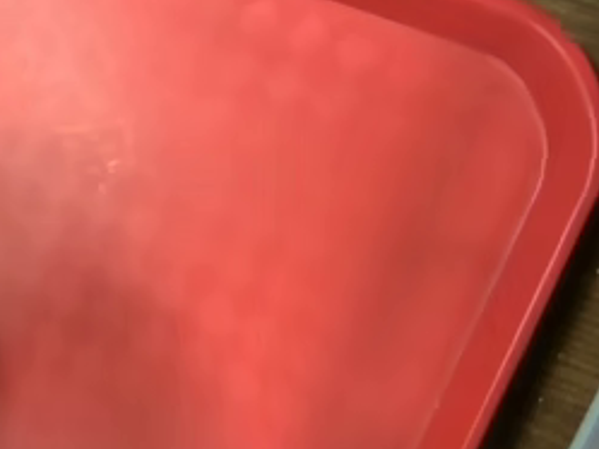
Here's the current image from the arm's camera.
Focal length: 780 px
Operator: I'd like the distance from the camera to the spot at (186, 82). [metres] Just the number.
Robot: 0.270
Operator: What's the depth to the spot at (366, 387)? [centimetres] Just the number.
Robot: 25.4
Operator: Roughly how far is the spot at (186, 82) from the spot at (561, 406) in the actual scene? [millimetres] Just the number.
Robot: 158
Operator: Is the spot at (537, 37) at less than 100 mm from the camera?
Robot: no
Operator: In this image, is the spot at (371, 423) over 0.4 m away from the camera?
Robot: no
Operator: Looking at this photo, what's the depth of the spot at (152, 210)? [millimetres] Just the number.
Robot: 269
